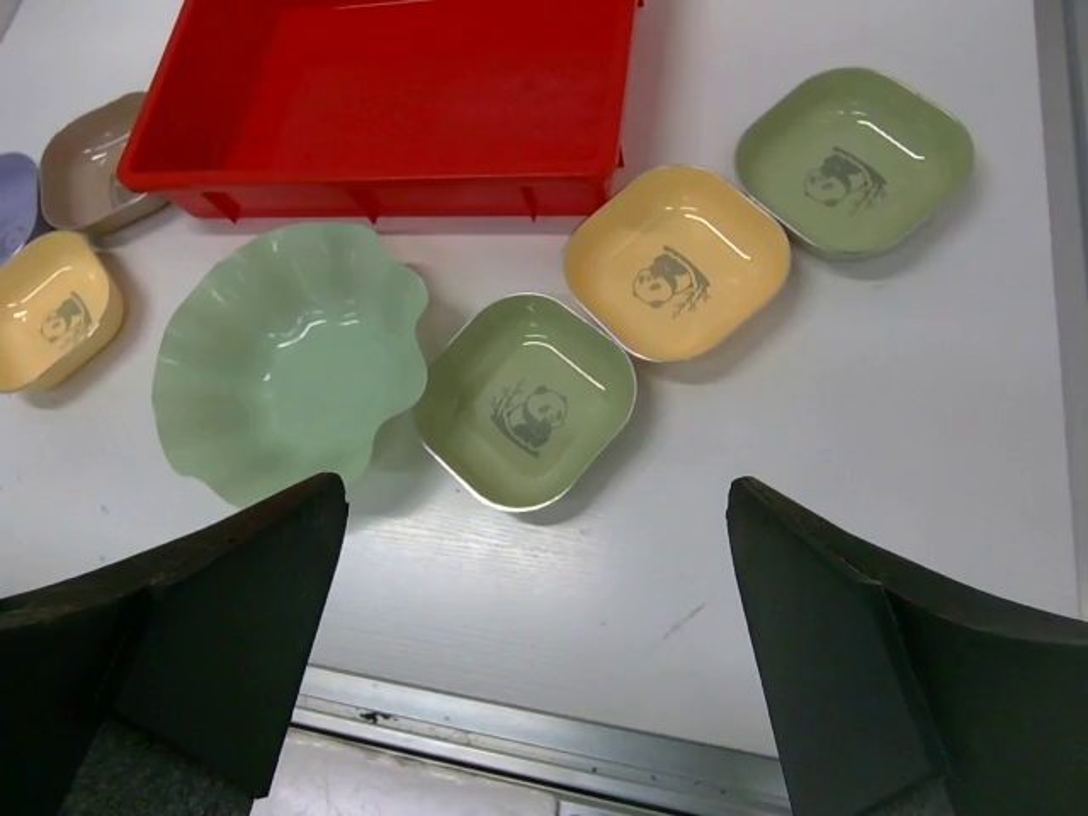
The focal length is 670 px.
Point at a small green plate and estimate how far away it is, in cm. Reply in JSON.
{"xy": [531, 390], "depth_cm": 50.6}
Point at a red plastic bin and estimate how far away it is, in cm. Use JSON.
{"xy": [371, 109], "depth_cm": 63.0}
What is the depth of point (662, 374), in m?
0.491
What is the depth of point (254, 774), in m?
0.106
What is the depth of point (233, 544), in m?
0.099
